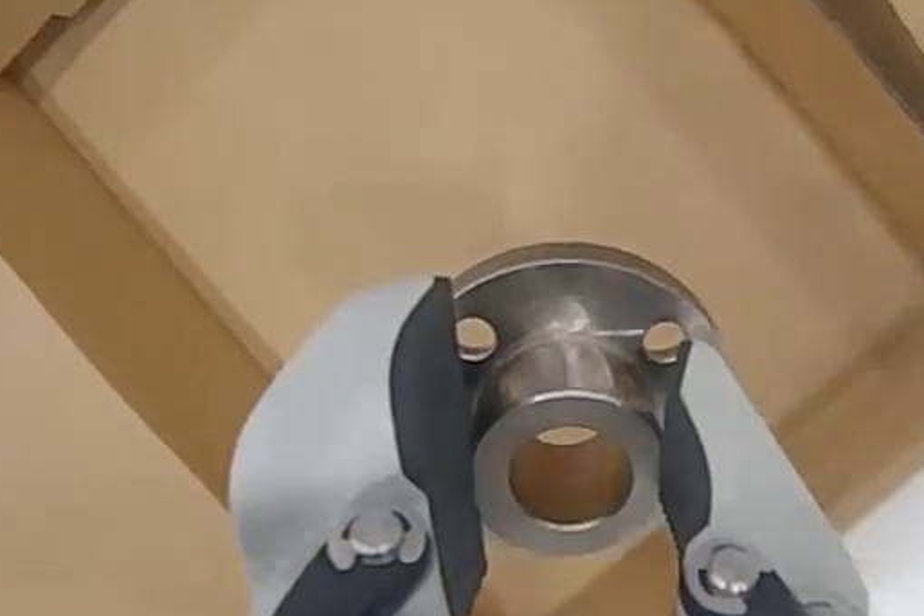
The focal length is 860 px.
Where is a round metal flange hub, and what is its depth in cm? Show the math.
Location: (571, 341)
Opposite edges: (578, 243), (608, 548)
Apparent size = √((608 − 578)² + (548 − 243)²) = 306 px
Actual size ≈ 5.1 cm
Distance from the camera = focal length × actual size ÷ apparent size = 860 × 5.1 ÷ 306 = 14.3 cm
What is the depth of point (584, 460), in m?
0.147
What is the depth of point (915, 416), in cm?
23.2
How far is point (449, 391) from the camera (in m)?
0.128
